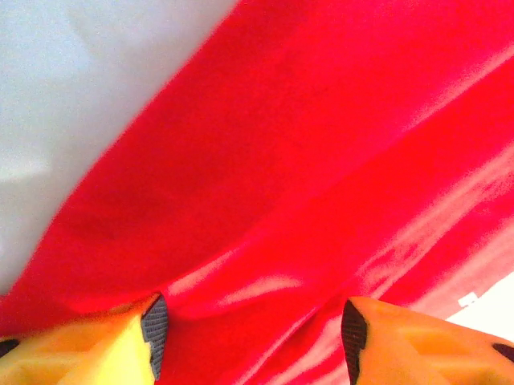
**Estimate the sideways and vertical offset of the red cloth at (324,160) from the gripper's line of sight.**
right by 1.7 centimeters; up by 4.5 centimeters

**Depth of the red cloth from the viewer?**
7.9 centimeters

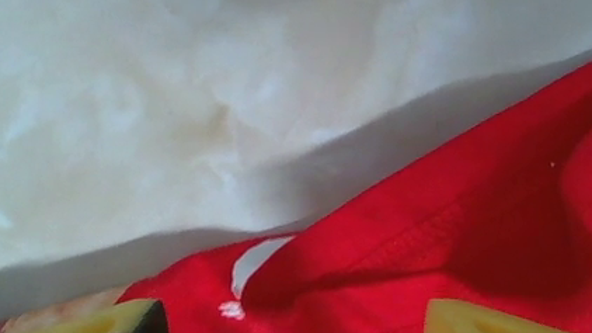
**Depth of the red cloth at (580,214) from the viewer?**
12.4 centimeters

